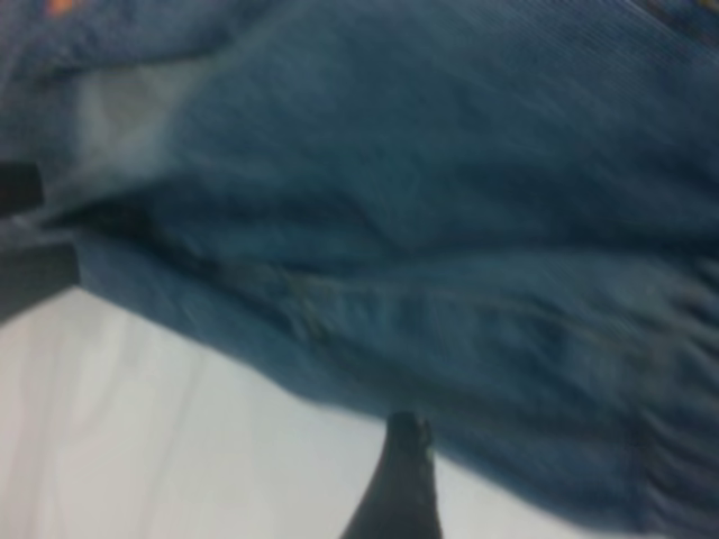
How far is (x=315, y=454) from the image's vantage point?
314 millimetres

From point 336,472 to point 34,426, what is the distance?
271 millimetres

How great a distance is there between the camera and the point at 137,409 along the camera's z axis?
1.309 feet

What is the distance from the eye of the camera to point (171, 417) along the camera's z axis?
0.380m

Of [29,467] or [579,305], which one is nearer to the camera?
[579,305]

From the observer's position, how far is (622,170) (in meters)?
0.206

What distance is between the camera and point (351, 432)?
0.979ft

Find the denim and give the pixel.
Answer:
(427, 225)

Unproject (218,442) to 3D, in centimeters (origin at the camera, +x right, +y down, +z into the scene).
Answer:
(-7.0, 8.7, 35.6)

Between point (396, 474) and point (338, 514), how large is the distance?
0.222 m

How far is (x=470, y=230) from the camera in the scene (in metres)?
0.239

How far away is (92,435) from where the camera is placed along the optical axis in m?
0.430

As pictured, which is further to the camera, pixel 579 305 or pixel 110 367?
pixel 110 367

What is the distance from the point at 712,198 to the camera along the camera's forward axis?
0.190 metres

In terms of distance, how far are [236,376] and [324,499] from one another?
0.076 metres

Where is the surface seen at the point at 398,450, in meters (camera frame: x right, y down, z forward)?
(0.007, 0.027, 0.107)

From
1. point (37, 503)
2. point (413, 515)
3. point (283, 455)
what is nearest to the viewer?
point (413, 515)

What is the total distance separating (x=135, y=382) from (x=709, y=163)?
32.0 cm
